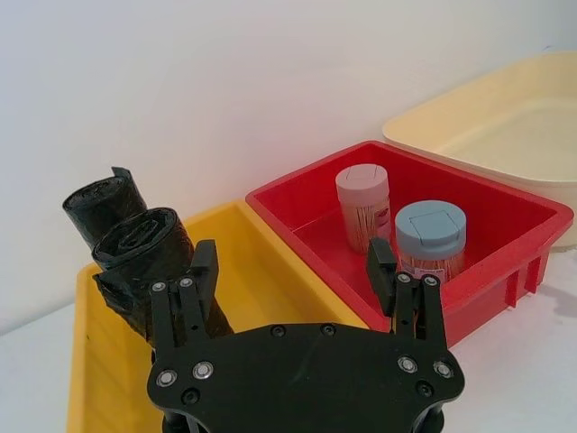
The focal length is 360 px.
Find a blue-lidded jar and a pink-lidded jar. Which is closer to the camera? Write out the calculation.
Blue-lidded jar: at (432, 236), depth ≈ 25.7 cm
Pink-lidded jar: at (365, 212), depth ≈ 36.3 cm
Comparison: 25.7 < 36.3
Answer: blue-lidded jar
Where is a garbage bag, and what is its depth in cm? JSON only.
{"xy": [140, 248], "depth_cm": 17.0}
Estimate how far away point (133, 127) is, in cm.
37.0
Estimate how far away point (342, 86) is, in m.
0.48
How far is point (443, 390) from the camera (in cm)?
10.6
